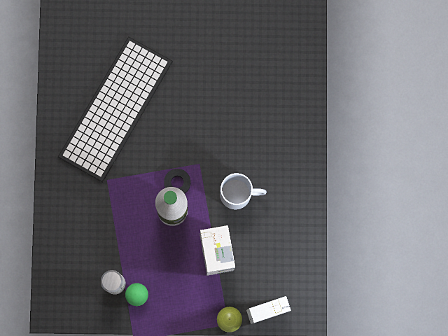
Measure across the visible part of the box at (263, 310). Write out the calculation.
True size ≈ 10.1 cm
Opposite edges: (248, 316), (287, 303)
Apparent size = √((287 − 248)² + (316 − 303)²) = 41 px
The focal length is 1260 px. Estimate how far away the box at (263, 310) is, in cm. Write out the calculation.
Depth = focal length × true size ÷ apparent size = 1260 × 10.1 ÷ 41 = 310.4 cm
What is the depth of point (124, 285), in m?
3.124
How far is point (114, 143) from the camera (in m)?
3.178
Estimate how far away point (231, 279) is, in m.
3.155
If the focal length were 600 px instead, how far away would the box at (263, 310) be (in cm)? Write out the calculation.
Depth = focal length × true size ÷ apparent size = 600 × 10.1 ÷ 41 = 147.8 cm
